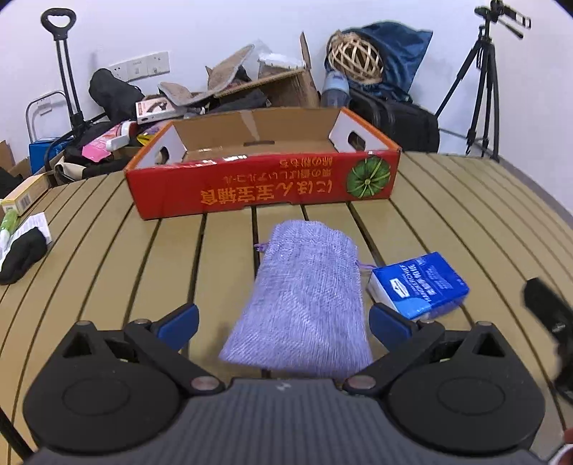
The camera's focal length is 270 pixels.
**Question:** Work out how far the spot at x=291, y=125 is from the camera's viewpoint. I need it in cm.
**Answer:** 47.2 centimetres

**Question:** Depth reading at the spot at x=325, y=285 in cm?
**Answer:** 18.1 centimetres

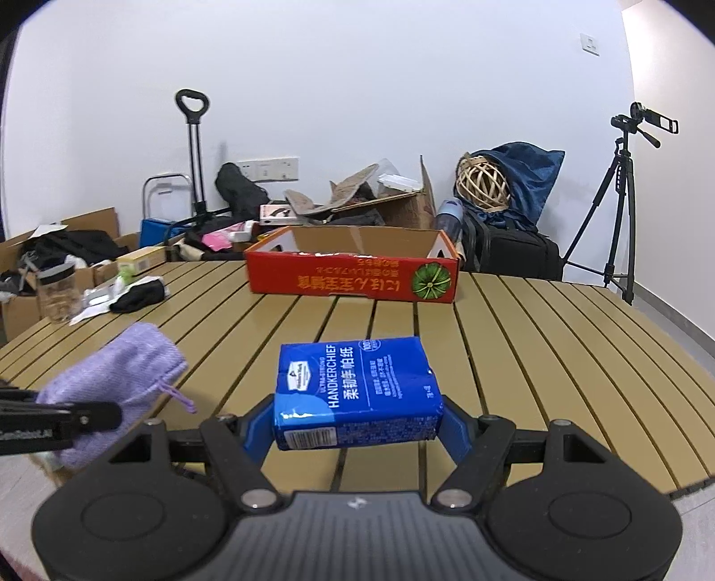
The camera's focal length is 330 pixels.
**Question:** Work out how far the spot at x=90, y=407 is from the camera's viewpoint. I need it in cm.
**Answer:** 14.7 centimetres

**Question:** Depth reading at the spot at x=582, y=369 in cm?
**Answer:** 32.7 centimetres

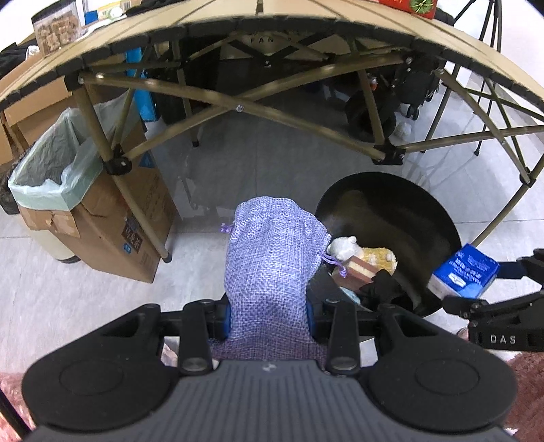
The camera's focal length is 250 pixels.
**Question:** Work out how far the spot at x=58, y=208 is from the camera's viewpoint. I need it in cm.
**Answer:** 27.1 centimetres

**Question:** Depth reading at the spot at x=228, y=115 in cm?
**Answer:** 89.6 centimetres

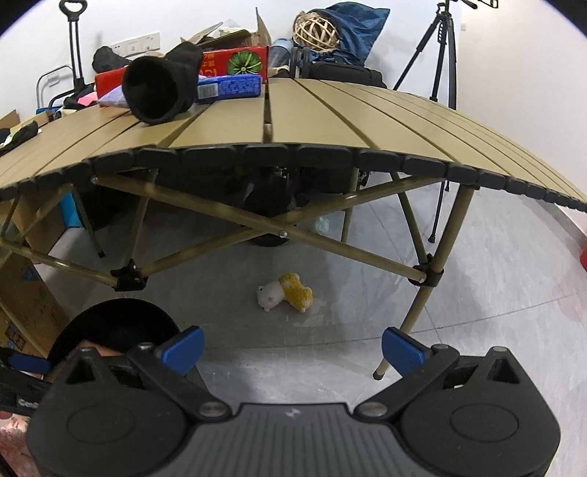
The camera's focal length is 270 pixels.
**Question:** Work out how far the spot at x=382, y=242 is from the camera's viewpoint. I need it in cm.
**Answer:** 88.5 centimetres

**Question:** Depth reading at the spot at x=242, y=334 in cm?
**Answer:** 60.9 centimetres

